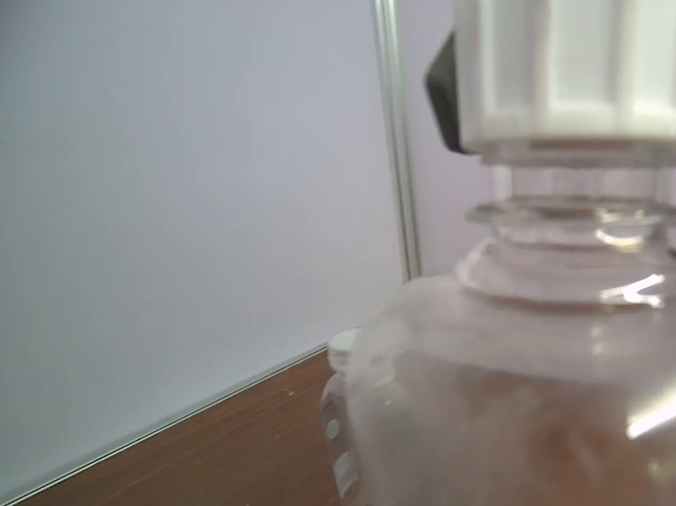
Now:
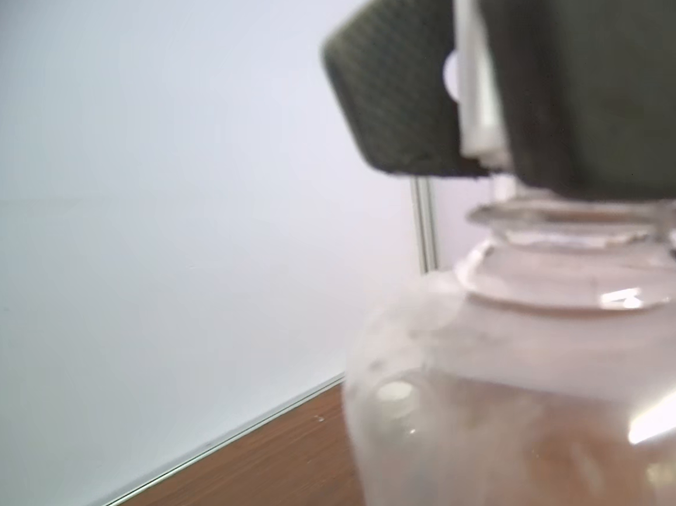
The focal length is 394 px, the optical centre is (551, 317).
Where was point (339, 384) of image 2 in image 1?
[316, 361]
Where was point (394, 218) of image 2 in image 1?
[371, 185]
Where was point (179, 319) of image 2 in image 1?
[131, 283]
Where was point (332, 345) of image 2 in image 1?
[305, 317]
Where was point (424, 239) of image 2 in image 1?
[403, 209]
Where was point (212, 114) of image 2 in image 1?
[164, 57]
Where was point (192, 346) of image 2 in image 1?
[147, 313]
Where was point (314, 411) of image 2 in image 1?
[284, 385]
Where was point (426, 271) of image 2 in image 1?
[406, 243]
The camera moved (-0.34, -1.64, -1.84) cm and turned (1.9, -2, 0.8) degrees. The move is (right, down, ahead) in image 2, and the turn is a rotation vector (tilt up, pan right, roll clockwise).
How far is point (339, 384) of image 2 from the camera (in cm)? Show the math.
Same point in image 1: (316, 361)
Lens distortion: small
Without the rotation = (316, 361) rotated by (-1.9, 2, -0.8) degrees = (334, 376)
Parallax in y = 376 − 384 = -8 px, too small to triangulate
Depth by eye ≈ 62.5 cm
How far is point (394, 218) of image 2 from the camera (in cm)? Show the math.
Same point in image 1: (371, 185)
Lens distortion: small, but non-square pixels can throw off triangulation
Depth by eye ≈ 69.1 cm
